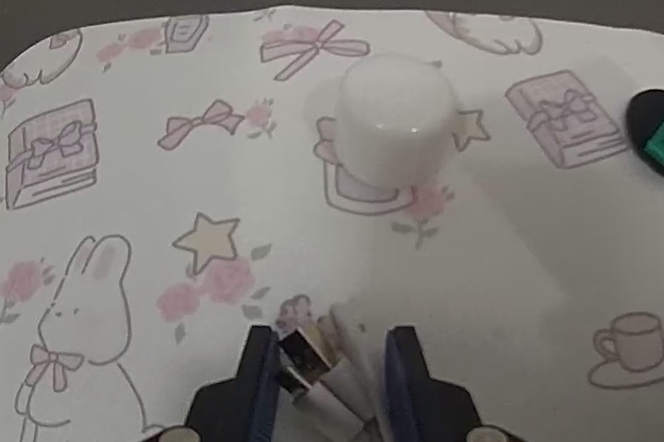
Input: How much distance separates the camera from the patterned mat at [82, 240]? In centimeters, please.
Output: 14.4 cm
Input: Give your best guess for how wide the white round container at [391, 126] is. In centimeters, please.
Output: 3.4 cm
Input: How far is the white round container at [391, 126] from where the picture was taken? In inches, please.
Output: 5.3 in
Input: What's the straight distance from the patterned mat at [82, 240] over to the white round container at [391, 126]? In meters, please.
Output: 0.096 m
